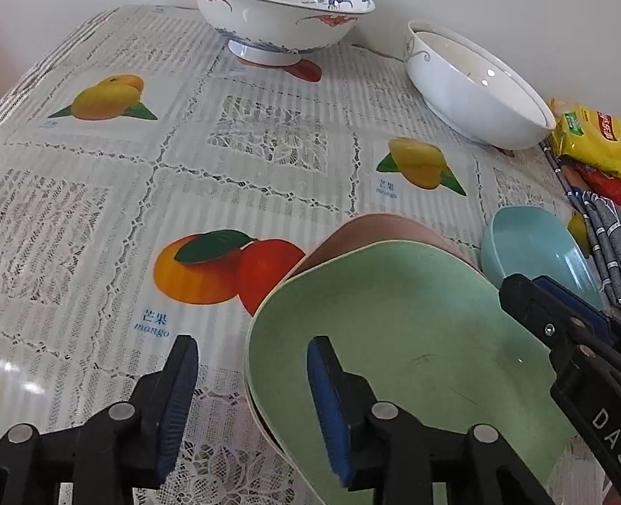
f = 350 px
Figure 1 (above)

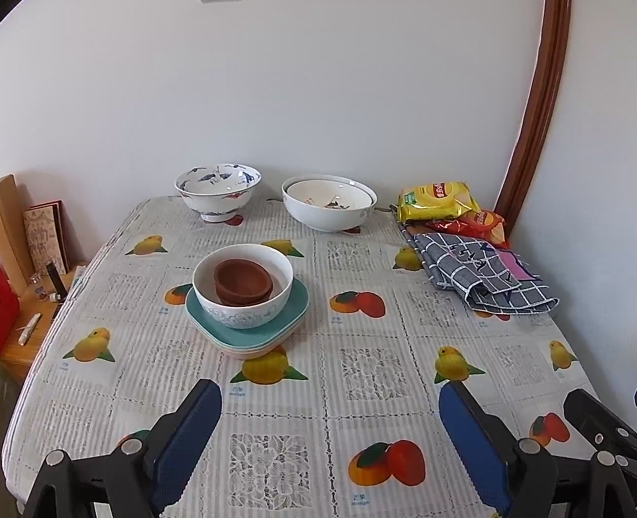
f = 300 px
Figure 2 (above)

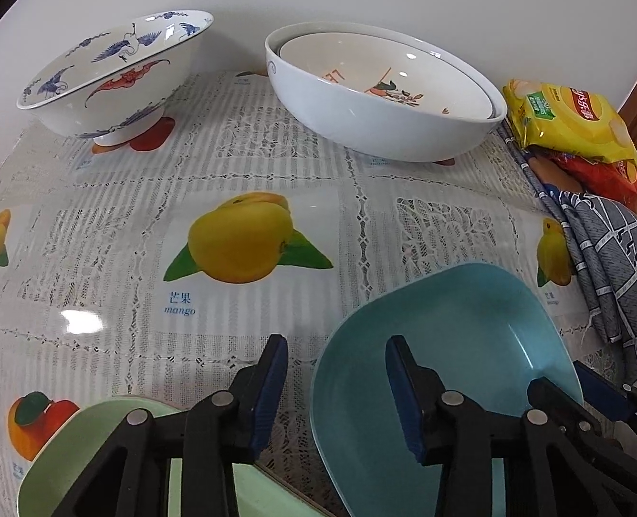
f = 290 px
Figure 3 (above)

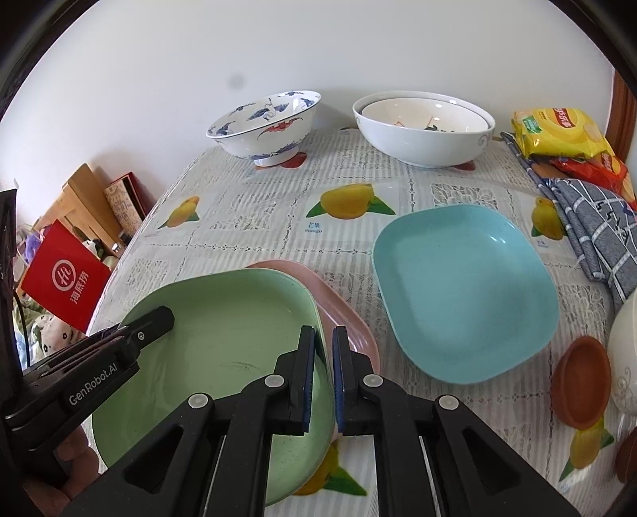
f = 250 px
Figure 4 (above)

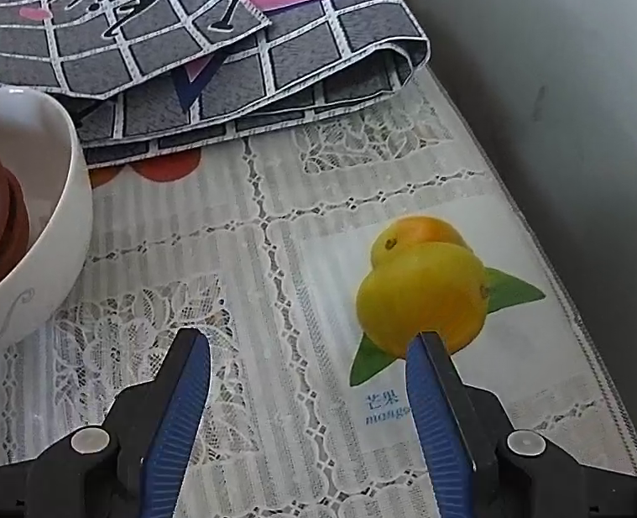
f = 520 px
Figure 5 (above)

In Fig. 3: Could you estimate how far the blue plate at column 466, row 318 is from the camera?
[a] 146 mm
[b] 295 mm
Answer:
[a]
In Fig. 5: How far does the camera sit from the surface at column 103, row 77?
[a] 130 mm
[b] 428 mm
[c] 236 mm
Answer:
[c]
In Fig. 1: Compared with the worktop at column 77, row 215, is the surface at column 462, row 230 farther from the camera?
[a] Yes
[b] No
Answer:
[a]
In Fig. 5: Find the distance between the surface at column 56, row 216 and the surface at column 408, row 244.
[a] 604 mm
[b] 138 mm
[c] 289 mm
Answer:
[b]
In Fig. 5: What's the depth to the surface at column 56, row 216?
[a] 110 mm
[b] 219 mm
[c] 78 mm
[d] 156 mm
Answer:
[d]
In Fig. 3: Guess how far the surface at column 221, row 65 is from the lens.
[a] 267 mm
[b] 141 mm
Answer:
[a]
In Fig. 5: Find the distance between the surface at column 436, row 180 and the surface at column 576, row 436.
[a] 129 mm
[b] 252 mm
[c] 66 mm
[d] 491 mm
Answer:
[a]
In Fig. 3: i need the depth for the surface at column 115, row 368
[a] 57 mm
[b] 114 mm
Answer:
[b]
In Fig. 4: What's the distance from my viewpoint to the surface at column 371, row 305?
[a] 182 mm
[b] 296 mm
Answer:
[a]
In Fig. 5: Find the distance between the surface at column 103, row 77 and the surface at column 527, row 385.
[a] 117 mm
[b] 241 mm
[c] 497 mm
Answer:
[b]
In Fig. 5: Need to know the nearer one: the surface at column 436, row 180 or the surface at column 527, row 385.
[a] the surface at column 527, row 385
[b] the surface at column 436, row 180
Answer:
[a]
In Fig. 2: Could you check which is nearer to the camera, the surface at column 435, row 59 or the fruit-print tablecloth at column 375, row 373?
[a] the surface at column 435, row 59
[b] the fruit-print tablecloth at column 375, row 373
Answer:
[b]
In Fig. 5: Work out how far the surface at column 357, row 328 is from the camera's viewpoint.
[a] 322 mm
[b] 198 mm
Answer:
[b]
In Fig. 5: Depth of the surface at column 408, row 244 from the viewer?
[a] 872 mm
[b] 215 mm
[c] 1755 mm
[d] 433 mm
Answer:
[b]
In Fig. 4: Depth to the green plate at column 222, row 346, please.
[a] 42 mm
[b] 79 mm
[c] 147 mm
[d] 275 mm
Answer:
[c]
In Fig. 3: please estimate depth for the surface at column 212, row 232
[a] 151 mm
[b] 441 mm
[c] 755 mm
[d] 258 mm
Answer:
[a]
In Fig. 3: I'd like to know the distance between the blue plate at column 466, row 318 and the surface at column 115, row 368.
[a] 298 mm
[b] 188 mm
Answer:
[b]
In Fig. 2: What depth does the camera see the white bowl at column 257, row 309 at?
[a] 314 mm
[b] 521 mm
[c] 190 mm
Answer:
[a]
